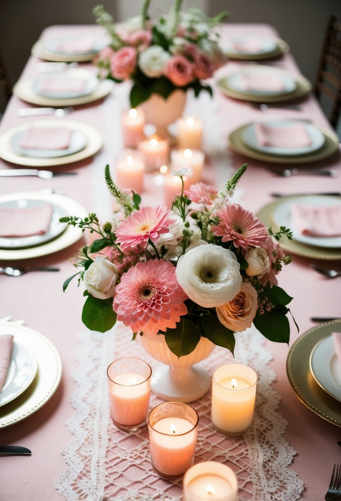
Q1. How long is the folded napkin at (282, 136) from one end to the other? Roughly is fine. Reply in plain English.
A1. Physically, the folded napkin at (282, 136) is about 16 centimeters in length.

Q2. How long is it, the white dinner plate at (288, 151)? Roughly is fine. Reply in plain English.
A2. The estimate for the length of the white dinner plate at (288, 151) is 24 centimeters.

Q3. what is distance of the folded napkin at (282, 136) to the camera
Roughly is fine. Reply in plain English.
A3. Seen from the camera, the folded napkin at (282, 136) lies at a depth of 242 centimeters.

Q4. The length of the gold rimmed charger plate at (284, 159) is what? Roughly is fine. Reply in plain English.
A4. The physical length of the gold rimmed charger plate at (284, 159) comes to roughly 31 centimeters.

